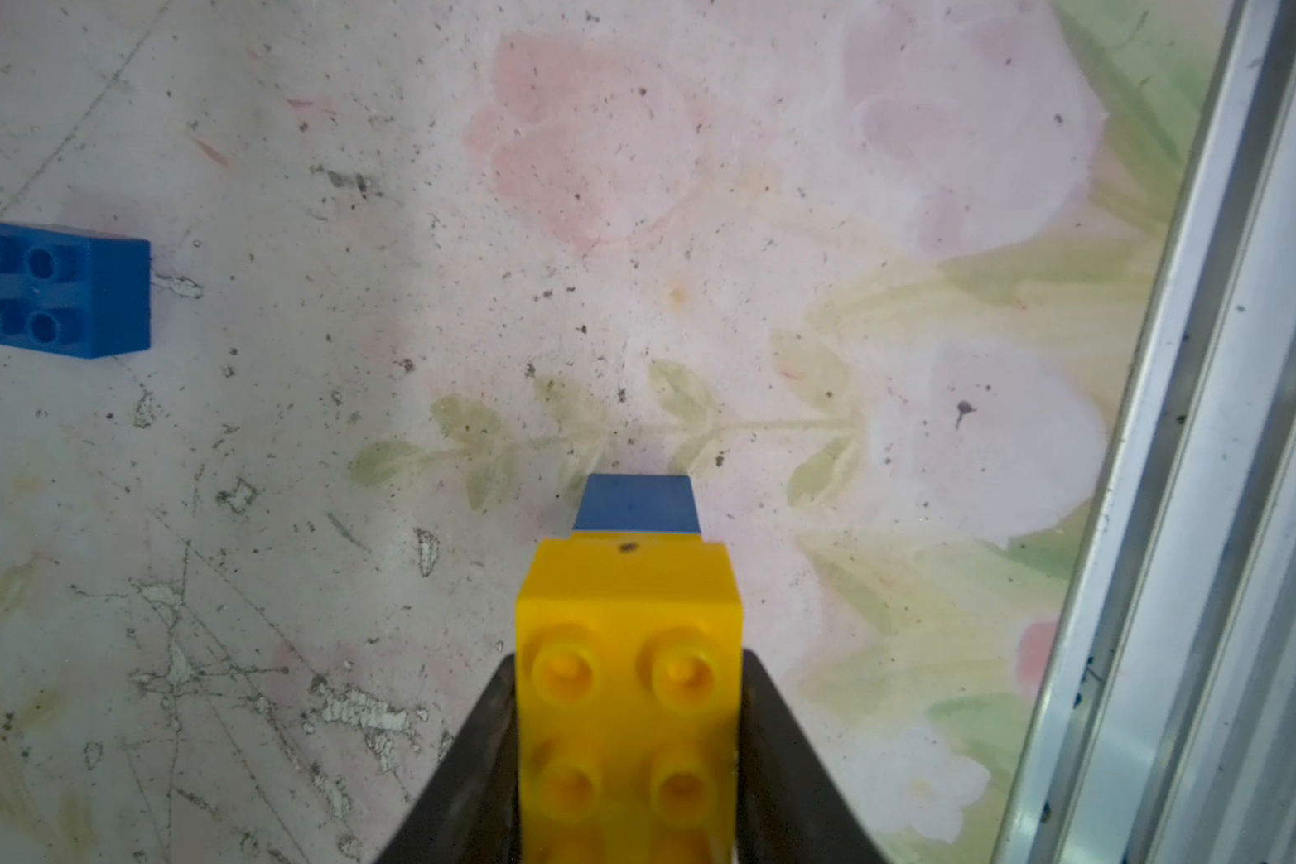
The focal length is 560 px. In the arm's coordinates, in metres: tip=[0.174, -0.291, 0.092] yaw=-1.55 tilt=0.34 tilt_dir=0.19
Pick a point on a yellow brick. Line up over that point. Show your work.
Yellow brick: at (627, 613)
Where the gripper would land: (630, 685)
Offset right in the picture ≈ 0.000 m
Offset up in the picture ≈ 0.022 m
Picture right, in the arm's axes = (cos(yaw), sin(yaw)) = (cos(-1.55), sin(-1.55)) = (0.021, -1.000)
Picture up, in the arm's axes = (-sin(yaw), cos(yaw)) = (1.000, 0.021)
Move = offset right × picture right + offset up × picture up = 0.000 × (0.021, -1.000) + 0.022 × (1.000, 0.021) = (0.022, 0.000) m
New position = tip + move = (0.174, -0.291) + (0.022, 0.000) = (0.196, -0.291) m
Distance to move = √(0.022² + 0.000²) = 0.022 m
Lined up before the move (within 0.02 m)? 0.022 ≥ 0.02, so no
